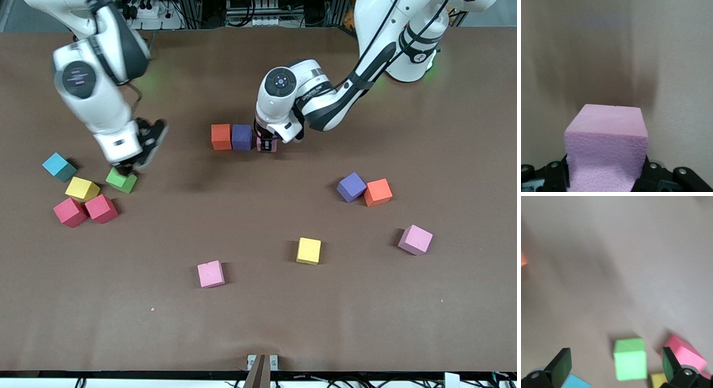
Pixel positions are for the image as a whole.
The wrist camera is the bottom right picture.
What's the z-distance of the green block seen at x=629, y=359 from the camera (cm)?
The green block seen at x=629, y=359 sits about 30.1 cm away.

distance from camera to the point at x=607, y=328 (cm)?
35.7 cm from the camera.

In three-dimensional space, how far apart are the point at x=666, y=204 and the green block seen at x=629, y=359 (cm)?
32.2 cm

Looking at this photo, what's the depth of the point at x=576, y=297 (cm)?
Somewhere near 35.2 cm.

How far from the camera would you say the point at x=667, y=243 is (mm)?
The camera is 323 mm from the point at x=667, y=243.

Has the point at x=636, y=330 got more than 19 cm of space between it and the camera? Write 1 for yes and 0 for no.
1

